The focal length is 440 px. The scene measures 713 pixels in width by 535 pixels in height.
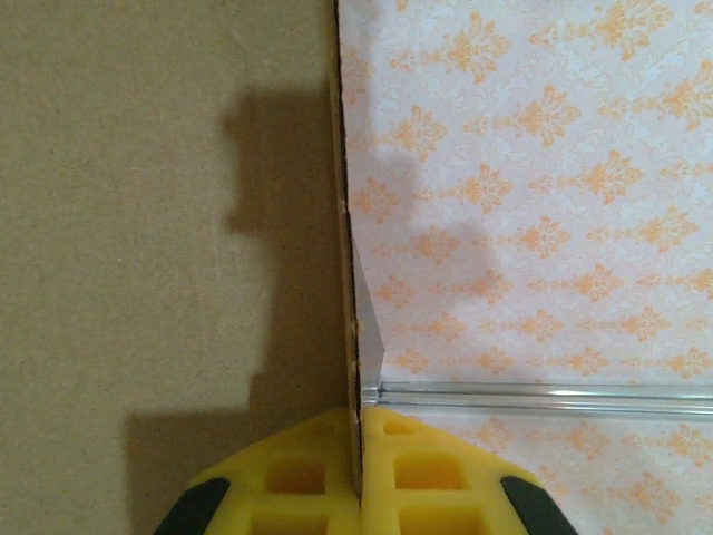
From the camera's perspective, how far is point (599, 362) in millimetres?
596

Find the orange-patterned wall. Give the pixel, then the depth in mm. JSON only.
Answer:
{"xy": [535, 201], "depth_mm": 470}

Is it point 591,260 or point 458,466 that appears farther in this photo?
point 591,260

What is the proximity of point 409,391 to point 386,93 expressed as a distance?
1.516 ft

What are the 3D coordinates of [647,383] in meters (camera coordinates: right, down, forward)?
(0.402, 0.168, 0.604)

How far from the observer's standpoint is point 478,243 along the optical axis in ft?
1.70

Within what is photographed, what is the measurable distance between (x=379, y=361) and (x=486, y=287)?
7.61 inches

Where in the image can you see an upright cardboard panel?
[155,223]

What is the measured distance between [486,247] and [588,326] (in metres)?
0.18

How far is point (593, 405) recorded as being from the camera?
1.997ft

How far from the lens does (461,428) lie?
2.116ft

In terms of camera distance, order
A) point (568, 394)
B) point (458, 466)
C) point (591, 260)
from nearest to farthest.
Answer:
point (458, 466)
point (591, 260)
point (568, 394)

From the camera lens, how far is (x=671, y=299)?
0.51m

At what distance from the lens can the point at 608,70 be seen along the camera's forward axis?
1.245ft

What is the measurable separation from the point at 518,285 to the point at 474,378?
197mm

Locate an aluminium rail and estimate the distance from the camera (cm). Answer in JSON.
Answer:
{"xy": [557, 396], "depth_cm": 63.0}

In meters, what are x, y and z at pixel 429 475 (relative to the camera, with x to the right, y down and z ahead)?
(0.011, 0.035, 0.072)

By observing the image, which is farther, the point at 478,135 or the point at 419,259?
the point at 419,259

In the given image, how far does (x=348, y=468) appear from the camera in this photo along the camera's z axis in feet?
0.22

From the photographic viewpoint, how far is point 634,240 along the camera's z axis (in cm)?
47.4
